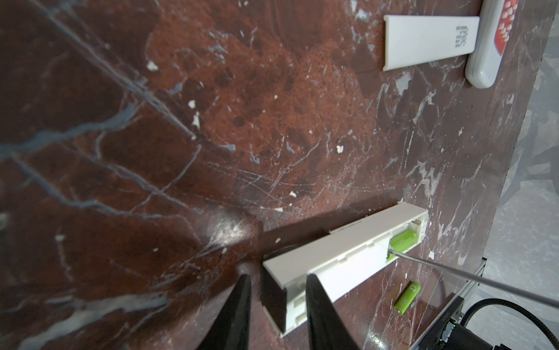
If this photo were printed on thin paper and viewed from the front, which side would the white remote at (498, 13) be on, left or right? right
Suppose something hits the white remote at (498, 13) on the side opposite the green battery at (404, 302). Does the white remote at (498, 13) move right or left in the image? left
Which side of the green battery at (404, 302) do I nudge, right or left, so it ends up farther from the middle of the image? left
